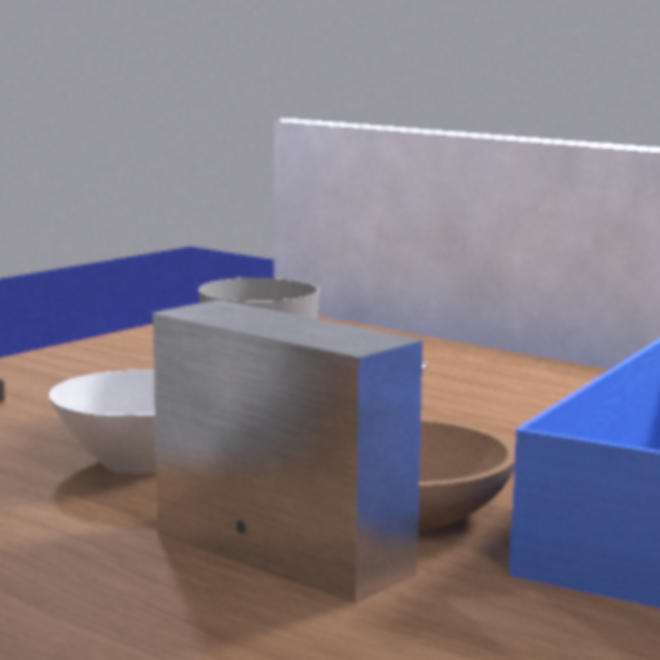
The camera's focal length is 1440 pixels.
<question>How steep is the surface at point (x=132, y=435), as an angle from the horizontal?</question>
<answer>approximately 60°</answer>
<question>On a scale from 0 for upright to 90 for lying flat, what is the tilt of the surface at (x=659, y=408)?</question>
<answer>approximately 0°</answer>
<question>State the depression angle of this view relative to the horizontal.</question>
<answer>approximately 13°</answer>
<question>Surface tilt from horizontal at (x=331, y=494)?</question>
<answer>approximately 90°</answer>
